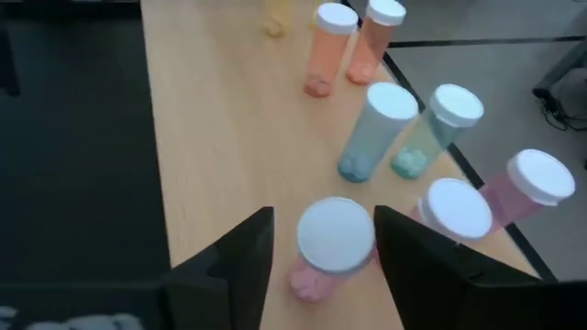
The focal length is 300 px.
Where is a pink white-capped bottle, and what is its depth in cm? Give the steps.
Position in the image: (535, 184)
Endpoints: (512, 158), (535, 211)
Span in pixels = sqrt((535 - 512)**2 + (211 - 158)**2) = 58 px
Physical span ~ 2.6 cm
Depth = focal length * physical span / span in pixels = 300 * 2.6 / 58 = 13.4 cm
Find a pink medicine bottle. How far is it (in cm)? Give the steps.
Position in the image: (335, 225)
Endpoints: (298, 244), (370, 257)
Span in pixels = sqrt((370 - 298)**2 + (257 - 244)**2) = 73 px
Physical span ~ 2.4 cm
Depth = focal length * physical span / span in pixels = 300 * 2.4 / 73 = 9.9 cm
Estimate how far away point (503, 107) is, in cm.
196.4
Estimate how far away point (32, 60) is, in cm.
40.1
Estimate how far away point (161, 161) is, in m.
0.177
